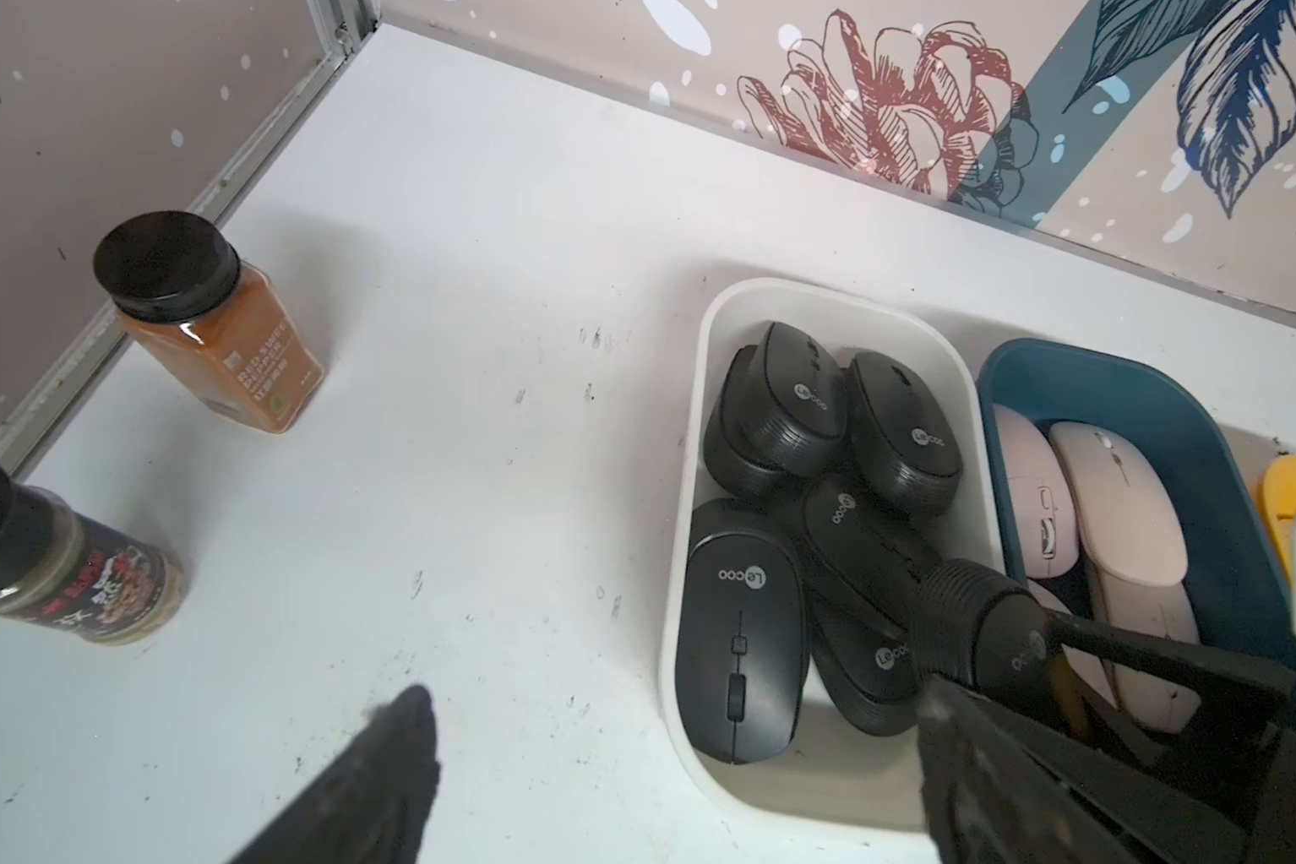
If the picture were rotated 90 degrees to the left, would the white mice at column 1130, row 533 sit above or below the black mice at column 742, row 621?
Above
Which direction, left or right, would the white mice at column 1130, row 533 need to go to end up on the other side of the black mice at column 742, row 621 as seen by the camera?
Left
